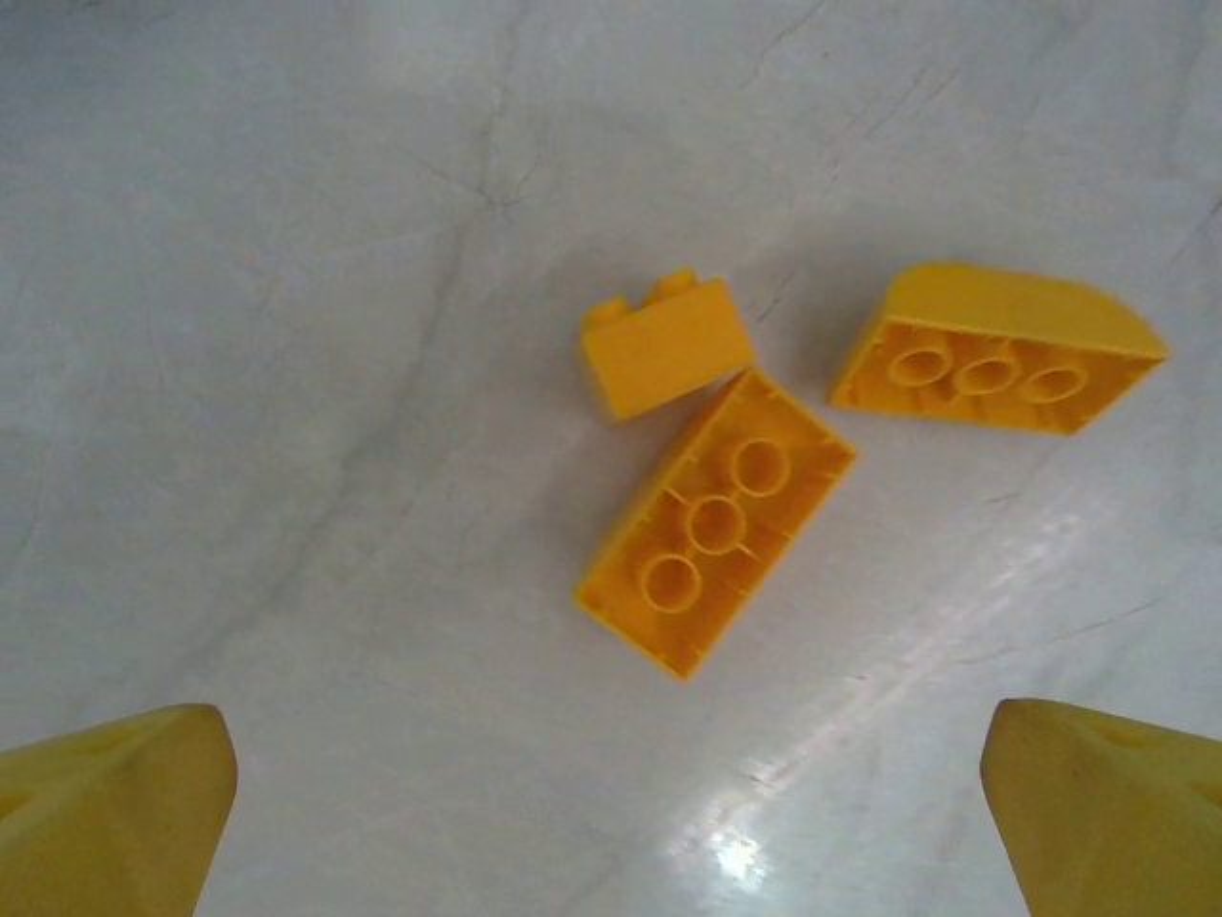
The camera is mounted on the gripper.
Work out how long the yellow-orange studded plastic brick at (974, 344) is. In millimetres, please. Just the number. Answer: 64
Planning a pinch grasp on the yellow-orange studded plastic brick at (974, 344): how wide is it (millimetres)? Just the number. Answer: 36
